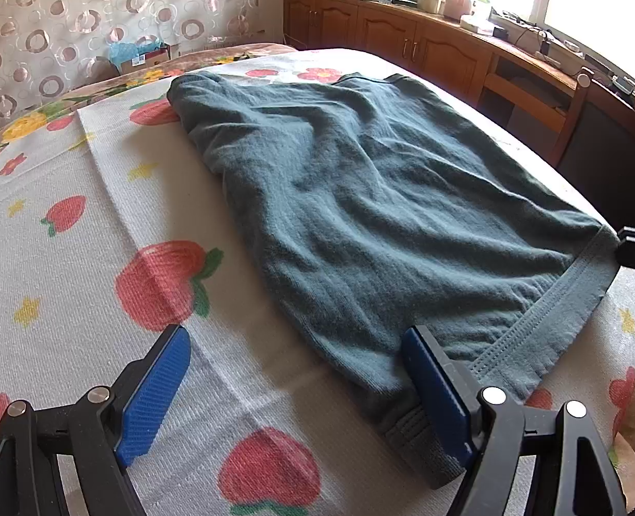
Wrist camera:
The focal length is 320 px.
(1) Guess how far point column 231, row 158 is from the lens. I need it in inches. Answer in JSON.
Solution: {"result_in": 6.1}
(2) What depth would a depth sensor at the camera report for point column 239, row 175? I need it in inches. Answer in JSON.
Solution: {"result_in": 5.9}
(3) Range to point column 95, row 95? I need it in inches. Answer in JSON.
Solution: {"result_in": 31.0}
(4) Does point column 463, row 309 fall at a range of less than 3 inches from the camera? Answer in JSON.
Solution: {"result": false}
